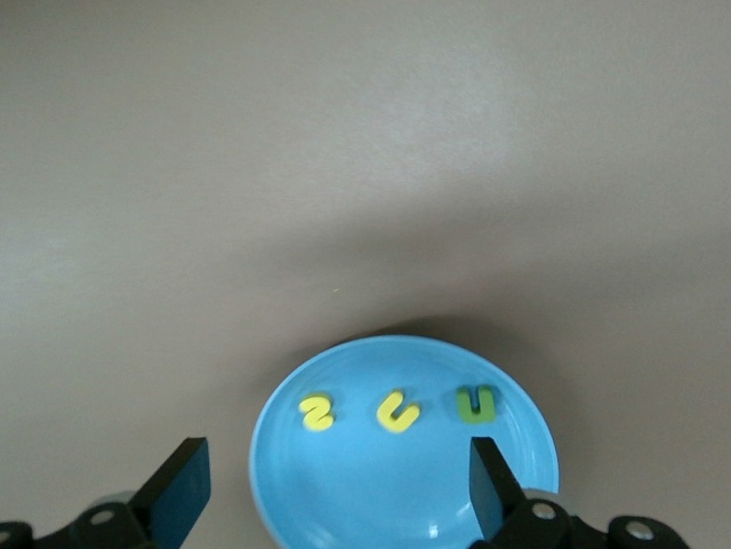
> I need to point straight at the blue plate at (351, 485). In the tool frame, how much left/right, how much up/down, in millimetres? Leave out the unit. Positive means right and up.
(-2, -94)
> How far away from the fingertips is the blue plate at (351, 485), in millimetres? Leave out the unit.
165
